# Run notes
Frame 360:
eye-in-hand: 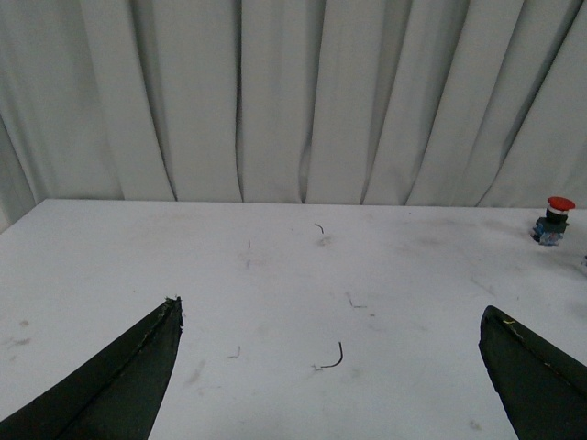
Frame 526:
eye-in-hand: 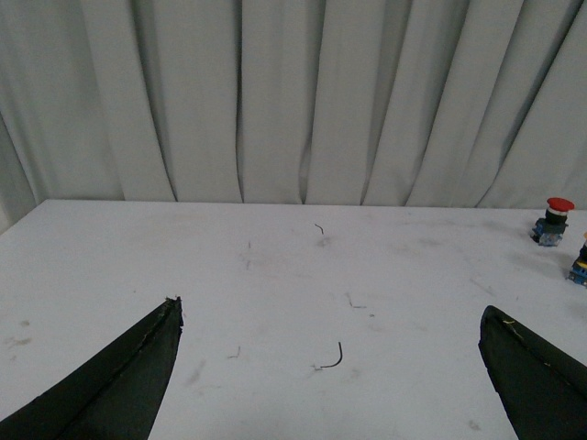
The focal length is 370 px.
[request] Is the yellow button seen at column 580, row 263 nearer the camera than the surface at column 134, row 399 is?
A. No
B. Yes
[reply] A
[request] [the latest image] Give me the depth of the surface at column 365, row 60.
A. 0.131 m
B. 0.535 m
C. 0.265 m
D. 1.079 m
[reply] B
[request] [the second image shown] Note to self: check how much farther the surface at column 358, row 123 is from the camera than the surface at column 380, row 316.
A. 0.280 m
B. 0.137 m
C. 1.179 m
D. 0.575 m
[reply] B
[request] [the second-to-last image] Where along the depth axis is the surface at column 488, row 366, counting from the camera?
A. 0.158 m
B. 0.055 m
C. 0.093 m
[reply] C
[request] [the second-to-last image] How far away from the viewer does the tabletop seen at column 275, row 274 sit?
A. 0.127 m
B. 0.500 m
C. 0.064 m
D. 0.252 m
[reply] B
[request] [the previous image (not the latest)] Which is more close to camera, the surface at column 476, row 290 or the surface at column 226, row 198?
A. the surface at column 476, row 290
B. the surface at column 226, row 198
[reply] A
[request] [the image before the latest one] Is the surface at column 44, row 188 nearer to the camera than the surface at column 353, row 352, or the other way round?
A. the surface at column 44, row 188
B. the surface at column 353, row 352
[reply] B
